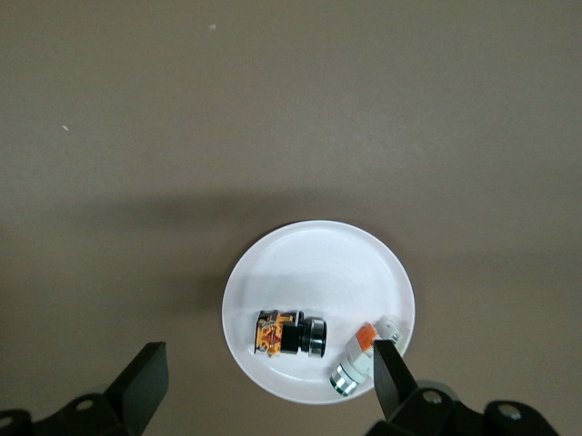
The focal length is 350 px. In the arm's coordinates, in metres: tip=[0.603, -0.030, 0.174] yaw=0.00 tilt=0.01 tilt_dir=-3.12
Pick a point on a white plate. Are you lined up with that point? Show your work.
White plate: pixel (328, 270)
Going straight down, the gripper lands at: (282, 259)
Gap right in the picture: about 0.046 m
Gap up in the picture: about -0.012 m
Picture right, in the arm's axes = (cos(yaw), sin(yaw)) = (cos(0.00), sin(0.00)) = (1.000, 0.000)
Picture up, in the arm's axes = (-sin(yaw), cos(yaw)) = (0.000, 1.000)
Move = gap right * picture right + gap up * picture up = 0.046 * (1.000, 0.000) + (-0.012) * (0.000, 1.000) = (0.046, -0.012) m
New position = tip + move = (0.603, -0.030) + (0.046, -0.012) = (0.649, -0.042) m
Length of the move = sqrt(0.046^2 + (-0.012)^2) = 0.048 m
Lined up (within 0.02 m)? 0.048 >= 0.02, so no
